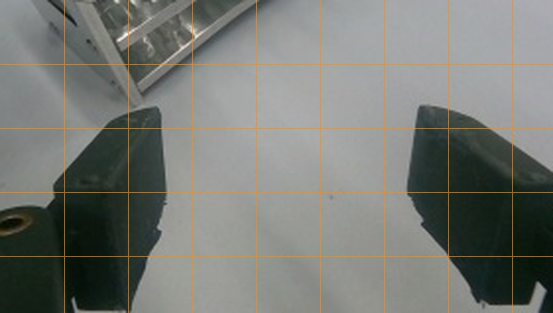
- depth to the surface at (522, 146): 20 cm
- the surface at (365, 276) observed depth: 17 cm
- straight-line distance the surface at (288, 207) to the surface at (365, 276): 4 cm
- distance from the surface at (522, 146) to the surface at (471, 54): 6 cm
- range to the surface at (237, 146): 21 cm
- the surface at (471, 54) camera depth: 23 cm
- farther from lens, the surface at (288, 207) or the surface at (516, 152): the surface at (288, 207)
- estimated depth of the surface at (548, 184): 7 cm
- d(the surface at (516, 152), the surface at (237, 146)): 14 cm
